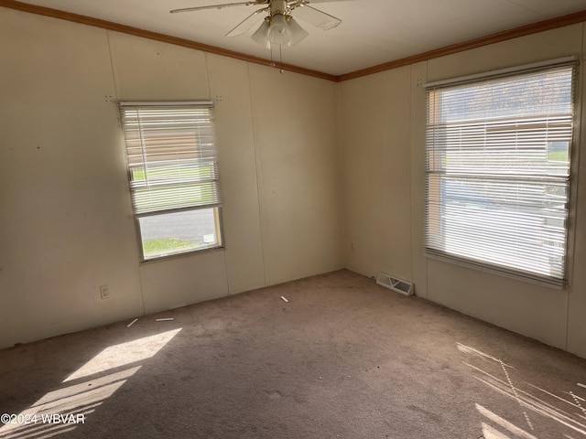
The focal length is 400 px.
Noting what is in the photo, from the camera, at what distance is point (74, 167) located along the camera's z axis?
3.51 meters

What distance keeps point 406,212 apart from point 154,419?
114 inches

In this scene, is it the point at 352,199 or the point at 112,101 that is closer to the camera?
the point at 112,101

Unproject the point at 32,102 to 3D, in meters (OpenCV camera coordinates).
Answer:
(-2.15, -0.96, 3.31)

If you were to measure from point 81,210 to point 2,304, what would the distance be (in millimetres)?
979

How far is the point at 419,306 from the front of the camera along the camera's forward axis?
3.87 metres

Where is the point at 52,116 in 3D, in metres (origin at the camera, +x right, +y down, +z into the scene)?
(-2.03, -0.87, 3.39)

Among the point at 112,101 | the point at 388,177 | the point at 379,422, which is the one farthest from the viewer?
the point at 388,177

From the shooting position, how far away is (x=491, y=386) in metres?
2.58

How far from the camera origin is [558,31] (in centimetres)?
272

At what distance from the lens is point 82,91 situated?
3.48 m

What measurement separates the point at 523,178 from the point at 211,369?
2.71 meters

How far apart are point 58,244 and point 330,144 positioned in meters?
3.06

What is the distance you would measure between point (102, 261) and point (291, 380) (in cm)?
213

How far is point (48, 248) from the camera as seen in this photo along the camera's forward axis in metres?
3.48

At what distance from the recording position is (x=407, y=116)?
3.91 m

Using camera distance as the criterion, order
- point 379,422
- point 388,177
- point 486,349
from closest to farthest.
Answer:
point 379,422 → point 486,349 → point 388,177

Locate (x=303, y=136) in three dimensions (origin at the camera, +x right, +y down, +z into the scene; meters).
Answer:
(0.12, -0.96, 4.66)

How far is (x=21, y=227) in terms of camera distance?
336cm

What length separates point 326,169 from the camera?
4883mm

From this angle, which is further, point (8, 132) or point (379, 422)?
point (8, 132)

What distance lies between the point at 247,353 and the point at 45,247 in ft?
6.51

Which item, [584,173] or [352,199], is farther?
[352,199]
